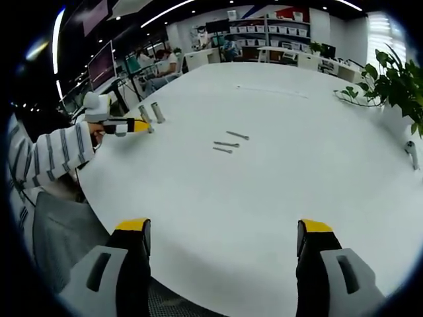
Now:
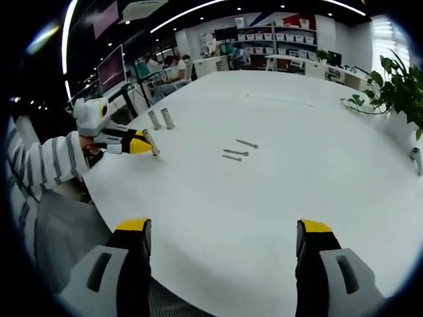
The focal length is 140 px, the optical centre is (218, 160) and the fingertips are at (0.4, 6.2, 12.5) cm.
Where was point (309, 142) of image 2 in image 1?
[302, 133]
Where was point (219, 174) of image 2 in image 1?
[210, 166]
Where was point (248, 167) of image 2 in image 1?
[239, 159]
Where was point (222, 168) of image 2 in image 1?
[213, 161]
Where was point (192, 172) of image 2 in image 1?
[184, 166]
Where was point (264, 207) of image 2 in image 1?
[257, 200]
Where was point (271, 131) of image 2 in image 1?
[263, 123]
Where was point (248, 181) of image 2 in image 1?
[239, 173]
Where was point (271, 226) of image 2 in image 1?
[265, 221]
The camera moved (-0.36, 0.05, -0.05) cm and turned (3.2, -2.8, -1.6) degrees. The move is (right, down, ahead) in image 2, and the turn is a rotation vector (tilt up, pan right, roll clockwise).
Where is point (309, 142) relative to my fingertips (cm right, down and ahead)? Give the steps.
Same point in image 1: (302, 133)
Lens distortion: too large to triangulate
Depth ≈ 26.1 cm
Right of the camera ≈ 20.2 cm
Down from the camera ≈ -3.9 cm
Offset = (right, down, depth) - fingertips = (20.2, -3.9, 26.1) - (0.4, 6.2, 12.5) = (19.8, -10.1, 13.6) cm
Would the fingertips close on that exact spot? no
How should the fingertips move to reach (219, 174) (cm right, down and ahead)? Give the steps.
Same point in image 1: (210, 166)
Lens distortion: small
With the camera's turn undone = (210, 166) rotated by (-3.2, 2.8, 1.6) degrees = (217, 174)
Shift in x = 217 - 219 = -2 px, too small to triangulate
Depth ≈ 24.7 cm
Right of the camera = (x - centre x) · depth / focal length = (219 - 218) · 24.7 / 140 = 0.2 cm
Down from the camera = (y - centre y) · depth / focal length = (174 - 160) · 24.7 / 140 = 2.5 cm
Offset = (right, down, depth) - fingertips = (0.2, 2.5, 24.7) - (0.4, 6.2, 12.5) = (-0.2, -3.7, 12.2) cm
Would the fingertips close on that exact spot? no
